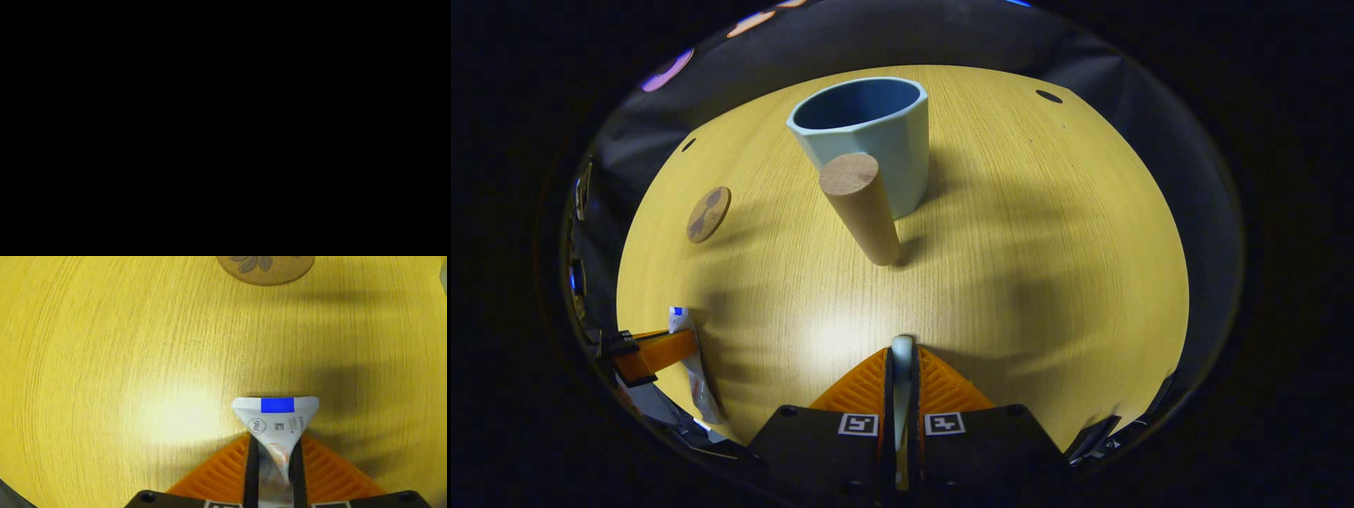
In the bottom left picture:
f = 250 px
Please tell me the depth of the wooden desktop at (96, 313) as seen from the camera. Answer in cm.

16.9 cm, roughly.

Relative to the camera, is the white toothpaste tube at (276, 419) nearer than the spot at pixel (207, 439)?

Yep.

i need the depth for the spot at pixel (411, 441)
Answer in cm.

14.0 cm or so.

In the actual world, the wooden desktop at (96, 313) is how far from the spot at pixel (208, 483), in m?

Somewhere around 0.158 m.

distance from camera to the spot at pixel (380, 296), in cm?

15.1 cm.

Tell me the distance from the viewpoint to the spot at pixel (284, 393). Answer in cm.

The spot at pixel (284, 393) sits about 15.3 cm away.

